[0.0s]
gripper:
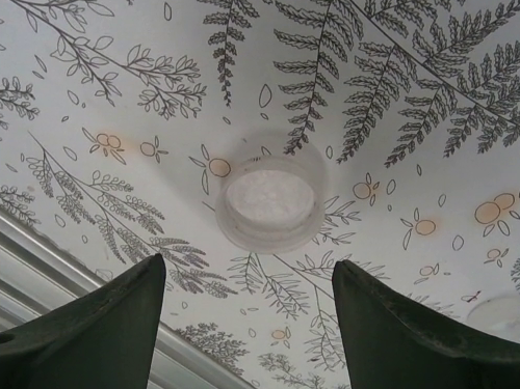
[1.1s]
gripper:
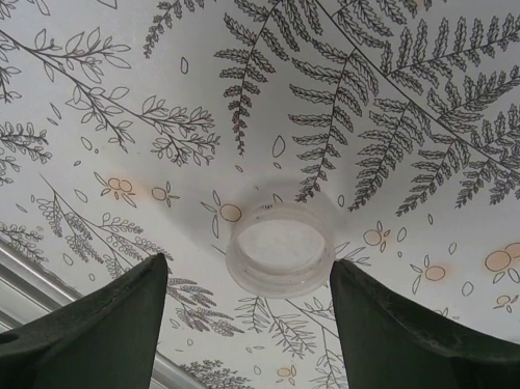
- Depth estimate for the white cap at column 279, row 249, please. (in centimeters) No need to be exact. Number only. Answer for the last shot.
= 16
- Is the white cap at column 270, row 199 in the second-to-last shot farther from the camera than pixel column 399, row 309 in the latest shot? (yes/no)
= yes
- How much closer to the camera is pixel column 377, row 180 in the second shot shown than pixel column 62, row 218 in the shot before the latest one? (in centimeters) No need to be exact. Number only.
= 3
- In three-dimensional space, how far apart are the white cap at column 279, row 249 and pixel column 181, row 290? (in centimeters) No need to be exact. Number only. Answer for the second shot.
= 5
